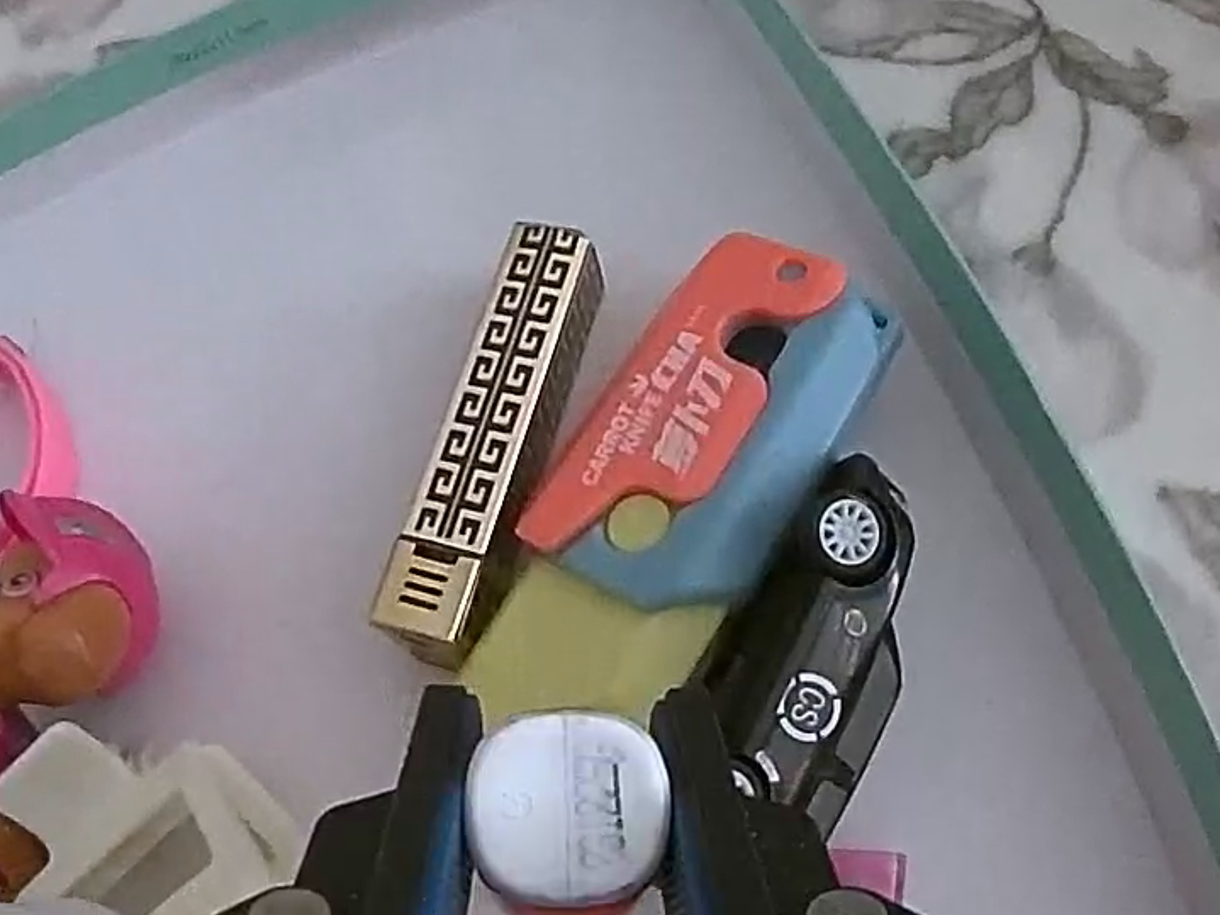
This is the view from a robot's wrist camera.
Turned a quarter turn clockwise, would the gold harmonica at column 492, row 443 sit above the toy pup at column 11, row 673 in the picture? No
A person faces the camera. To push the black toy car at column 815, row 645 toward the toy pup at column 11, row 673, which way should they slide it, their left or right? Right
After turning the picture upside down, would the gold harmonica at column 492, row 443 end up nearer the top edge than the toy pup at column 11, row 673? No
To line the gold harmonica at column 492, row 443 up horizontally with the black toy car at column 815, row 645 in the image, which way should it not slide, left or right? Left
